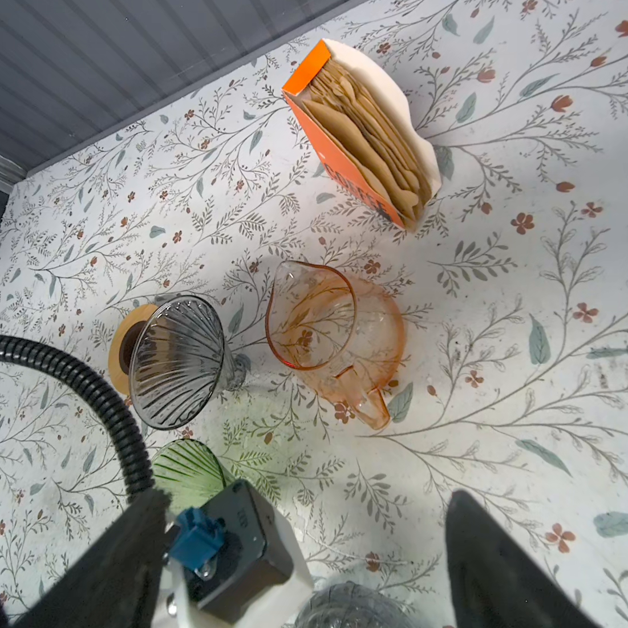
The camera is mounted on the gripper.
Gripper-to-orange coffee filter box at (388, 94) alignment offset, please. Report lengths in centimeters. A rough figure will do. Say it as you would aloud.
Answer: Right: seven centimetres and up: eight centimetres.
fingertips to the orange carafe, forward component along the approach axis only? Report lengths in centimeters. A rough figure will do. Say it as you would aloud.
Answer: Twenty-five centimetres.
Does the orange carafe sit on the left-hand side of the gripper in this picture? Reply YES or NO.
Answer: NO.
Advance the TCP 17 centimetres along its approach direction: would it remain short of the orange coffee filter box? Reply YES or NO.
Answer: YES.
